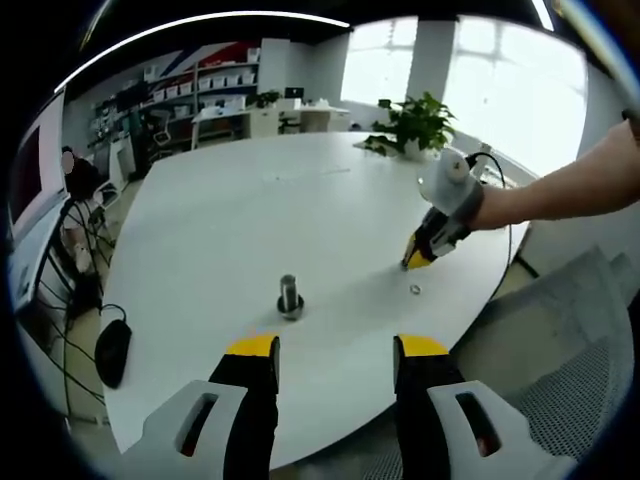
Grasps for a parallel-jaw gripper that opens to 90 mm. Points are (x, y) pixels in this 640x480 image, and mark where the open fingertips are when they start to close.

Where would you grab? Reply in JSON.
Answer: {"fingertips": [[265, 297], [313, 293]]}

